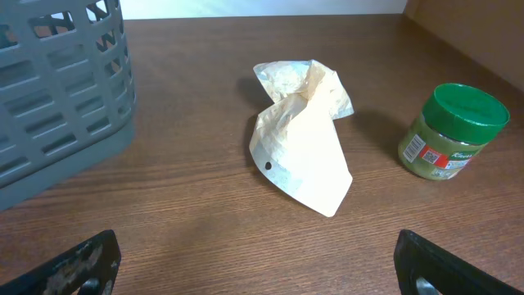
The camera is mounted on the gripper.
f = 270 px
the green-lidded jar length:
103 mm
